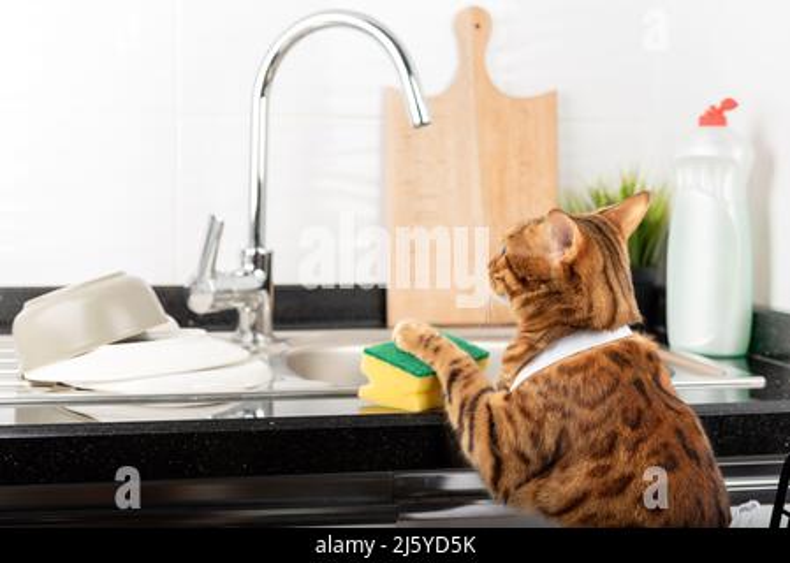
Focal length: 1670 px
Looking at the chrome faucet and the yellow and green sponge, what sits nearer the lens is the yellow and green sponge.
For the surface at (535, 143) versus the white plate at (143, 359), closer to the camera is the white plate at (143, 359).
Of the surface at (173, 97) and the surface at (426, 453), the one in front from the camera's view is the surface at (426, 453).
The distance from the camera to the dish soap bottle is 1.7 m.
